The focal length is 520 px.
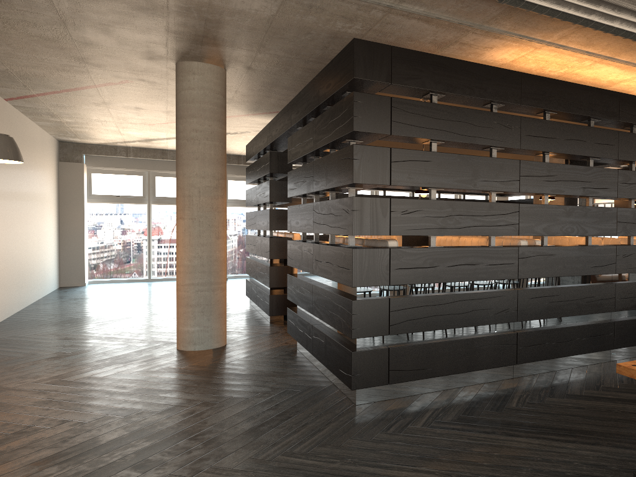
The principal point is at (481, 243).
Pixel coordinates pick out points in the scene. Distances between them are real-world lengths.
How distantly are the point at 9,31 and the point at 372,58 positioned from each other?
11.9ft

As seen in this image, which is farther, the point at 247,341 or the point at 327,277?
the point at 247,341

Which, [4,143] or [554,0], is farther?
[4,143]

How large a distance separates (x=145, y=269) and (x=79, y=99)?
6.17m

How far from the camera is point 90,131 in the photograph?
31.9ft

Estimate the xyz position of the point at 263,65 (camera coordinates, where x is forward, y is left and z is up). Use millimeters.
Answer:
(5609, 2375, 1934)

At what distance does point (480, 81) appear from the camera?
435cm

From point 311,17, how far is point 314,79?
617mm

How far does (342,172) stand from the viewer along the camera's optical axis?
13.3 feet

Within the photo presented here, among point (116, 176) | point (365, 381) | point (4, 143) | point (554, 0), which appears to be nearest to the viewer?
point (554, 0)

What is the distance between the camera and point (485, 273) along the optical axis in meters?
4.44

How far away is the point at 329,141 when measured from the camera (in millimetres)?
4365

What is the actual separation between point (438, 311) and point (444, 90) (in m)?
1.79

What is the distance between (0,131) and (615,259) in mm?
8395

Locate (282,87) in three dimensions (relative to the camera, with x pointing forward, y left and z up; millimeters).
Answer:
(6481, 2502, 1962)

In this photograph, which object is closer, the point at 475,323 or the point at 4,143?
the point at 475,323

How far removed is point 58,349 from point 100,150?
25.4 feet

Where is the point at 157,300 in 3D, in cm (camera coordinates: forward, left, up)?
(927, 582, -102)

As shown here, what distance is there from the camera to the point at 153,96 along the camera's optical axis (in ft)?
23.1

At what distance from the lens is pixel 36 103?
24.6 ft

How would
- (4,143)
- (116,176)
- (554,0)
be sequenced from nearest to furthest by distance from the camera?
(554,0), (4,143), (116,176)

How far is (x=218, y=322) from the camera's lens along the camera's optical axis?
574 centimetres

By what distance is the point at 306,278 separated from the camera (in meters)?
5.33
